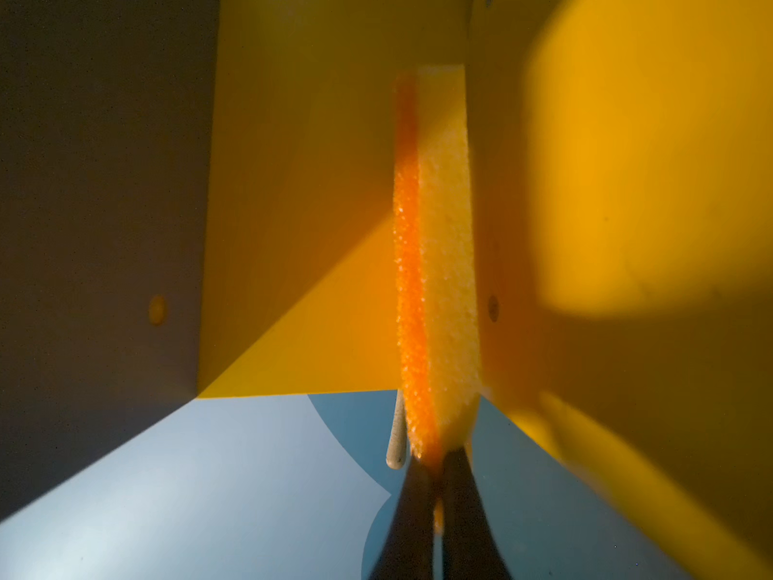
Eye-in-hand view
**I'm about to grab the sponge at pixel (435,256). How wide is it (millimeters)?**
21 millimeters

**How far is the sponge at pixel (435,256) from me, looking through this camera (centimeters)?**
8.6 centimeters

